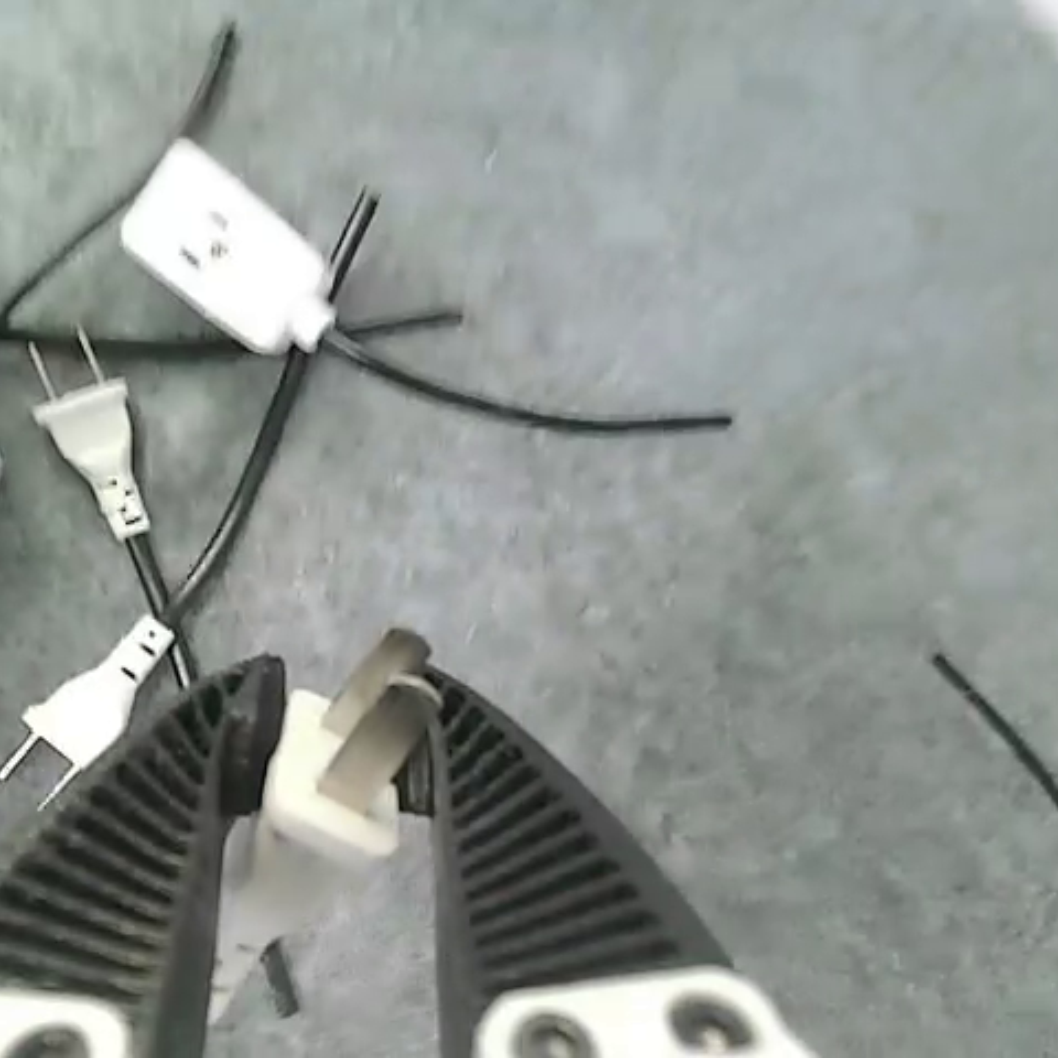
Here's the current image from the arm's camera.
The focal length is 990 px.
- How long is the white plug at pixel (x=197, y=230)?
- About 5.8 cm
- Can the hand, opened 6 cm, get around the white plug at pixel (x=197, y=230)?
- Yes
